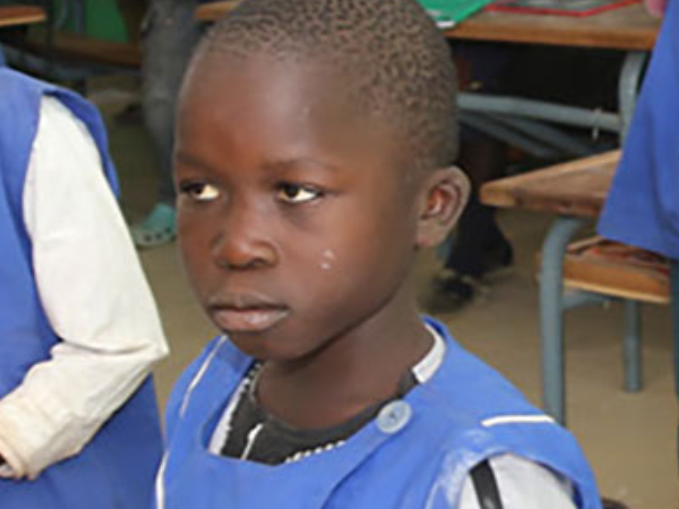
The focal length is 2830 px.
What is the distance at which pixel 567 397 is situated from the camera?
523 centimetres

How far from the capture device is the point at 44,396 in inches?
96.8

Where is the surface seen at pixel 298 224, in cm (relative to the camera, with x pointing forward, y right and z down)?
(168, -2, -2)

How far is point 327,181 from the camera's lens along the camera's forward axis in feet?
5.50

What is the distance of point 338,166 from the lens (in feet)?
5.50

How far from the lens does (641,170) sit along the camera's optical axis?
363 cm

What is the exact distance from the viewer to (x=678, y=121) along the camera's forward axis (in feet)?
11.6

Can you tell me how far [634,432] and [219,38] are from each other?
328 centimetres

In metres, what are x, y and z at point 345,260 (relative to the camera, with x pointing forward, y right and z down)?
(1.67, 0.01, 0.00)

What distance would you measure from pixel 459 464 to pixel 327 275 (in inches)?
5.4

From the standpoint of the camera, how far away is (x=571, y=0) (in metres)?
6.04

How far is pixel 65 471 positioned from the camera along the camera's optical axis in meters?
2.55

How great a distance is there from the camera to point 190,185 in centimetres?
171

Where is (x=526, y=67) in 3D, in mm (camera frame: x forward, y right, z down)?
(6505, 424, -426)
